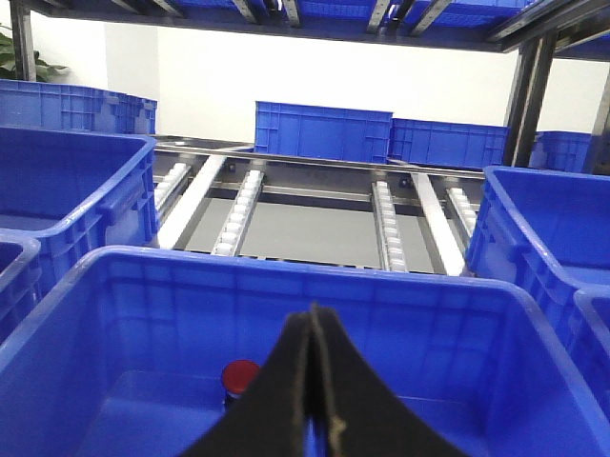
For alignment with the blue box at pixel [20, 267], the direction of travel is left.
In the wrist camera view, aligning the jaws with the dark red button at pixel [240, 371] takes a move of 3 inches left and 9 inches down.
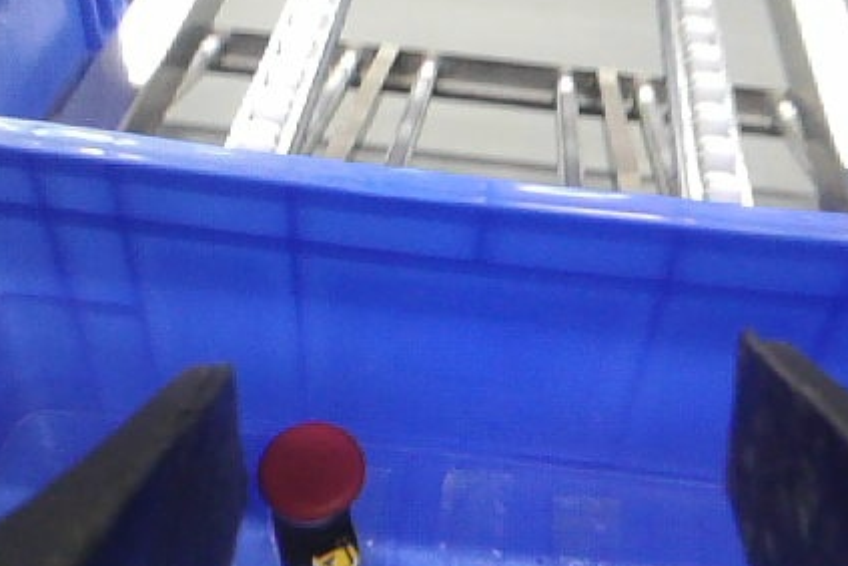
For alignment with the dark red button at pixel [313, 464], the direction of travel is left.
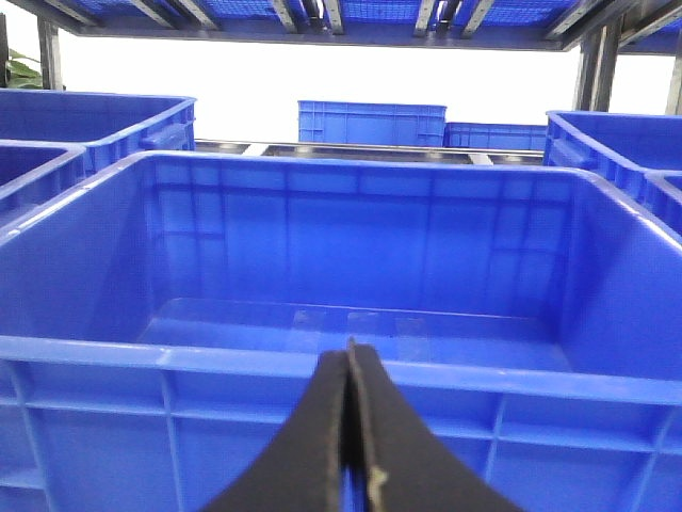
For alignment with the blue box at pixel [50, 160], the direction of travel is left.
